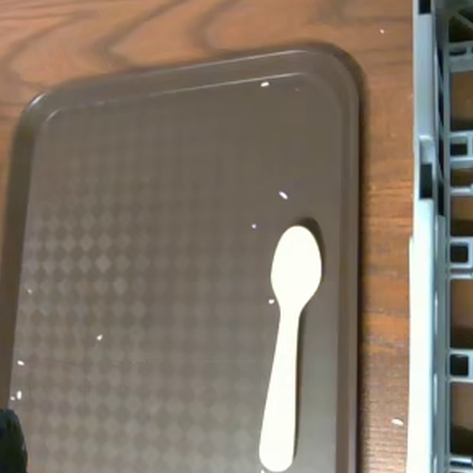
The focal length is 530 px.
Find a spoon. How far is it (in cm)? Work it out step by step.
Location: (296, 260)
Endpoints: (282, 471), (299, 225)
Size in pixels = √((299 - 282)² + (471 - 225)²) = 247 px
Physical size ≈ 16.2 cm
Depth = focal length · physical size / size in pixels = 530 · 16.2 / 247 = 34.8 cm
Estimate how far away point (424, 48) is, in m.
0.258
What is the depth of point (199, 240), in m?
0.394
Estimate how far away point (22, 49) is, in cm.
49.0
